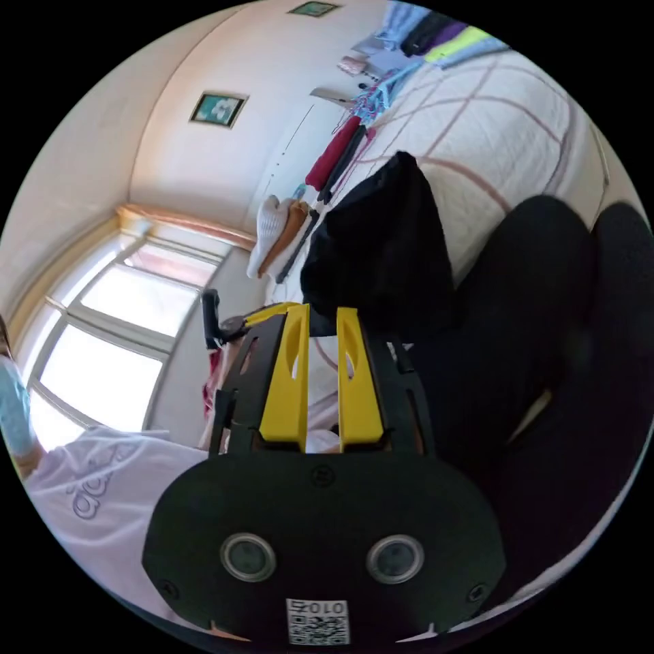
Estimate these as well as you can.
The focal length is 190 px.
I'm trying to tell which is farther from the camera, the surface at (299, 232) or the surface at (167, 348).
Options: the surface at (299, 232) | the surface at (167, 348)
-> the surface at (167, 348)
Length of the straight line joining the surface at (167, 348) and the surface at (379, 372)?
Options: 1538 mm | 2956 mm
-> 1538 mm
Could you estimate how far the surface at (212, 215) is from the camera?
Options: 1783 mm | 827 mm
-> 1783 mm
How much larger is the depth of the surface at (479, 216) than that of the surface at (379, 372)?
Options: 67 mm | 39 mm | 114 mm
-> 67 mm
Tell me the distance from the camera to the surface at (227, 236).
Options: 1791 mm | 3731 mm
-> 1791 mm
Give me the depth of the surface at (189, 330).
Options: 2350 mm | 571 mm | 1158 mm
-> 1158 mm
